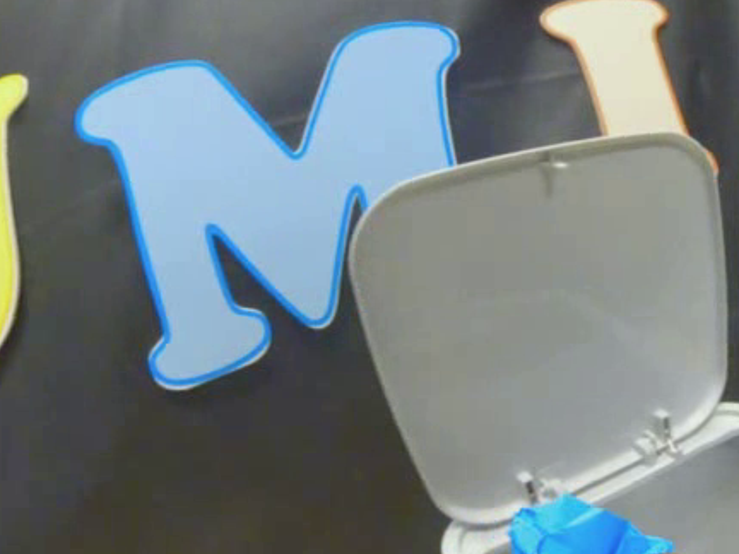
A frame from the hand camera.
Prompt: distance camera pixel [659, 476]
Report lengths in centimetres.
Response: 28.2 centimetres

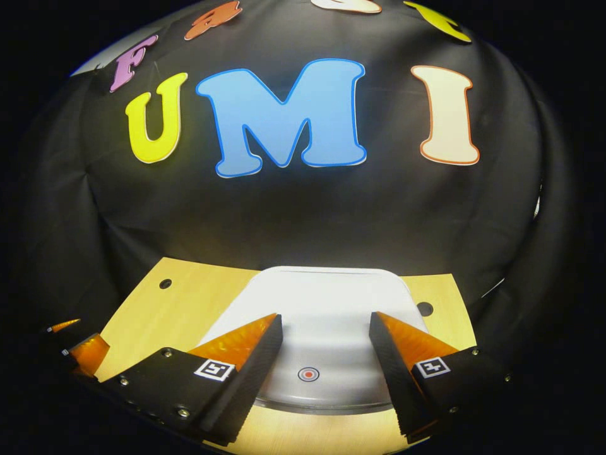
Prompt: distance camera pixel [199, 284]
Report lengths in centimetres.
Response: 58.4 centimetres

